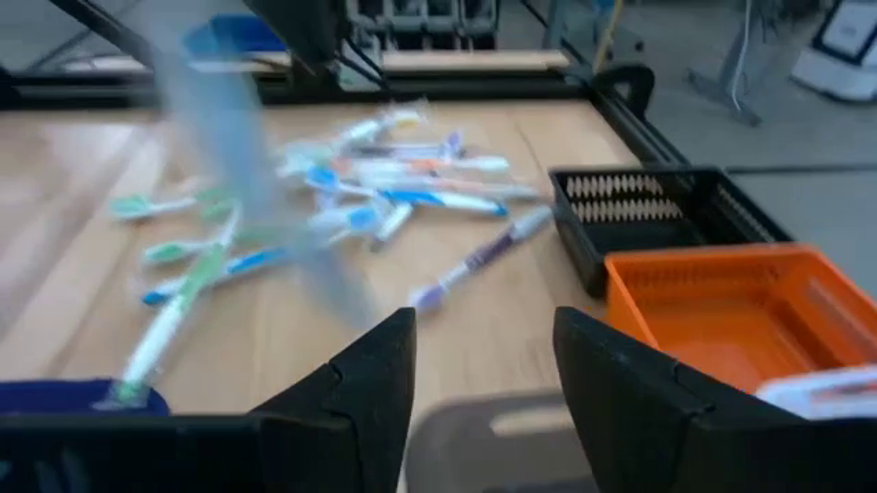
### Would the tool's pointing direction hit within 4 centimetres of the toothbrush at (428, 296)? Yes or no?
No.

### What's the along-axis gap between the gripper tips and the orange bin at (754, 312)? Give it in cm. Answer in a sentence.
The approach-axis offset between the TCP and the orange bin at (754, 312) is 18.8 centimetres.

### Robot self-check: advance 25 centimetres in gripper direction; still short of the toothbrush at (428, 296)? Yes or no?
No.

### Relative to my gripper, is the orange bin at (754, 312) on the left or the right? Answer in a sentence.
For alignment with the orange bin at (754, 312), the direction of travel is right.

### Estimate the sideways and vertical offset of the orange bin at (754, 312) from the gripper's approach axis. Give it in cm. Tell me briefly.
Go 21.8 centimetres right and 10.1 centimetres down.

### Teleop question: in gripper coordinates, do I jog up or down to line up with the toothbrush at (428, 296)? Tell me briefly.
It's down.

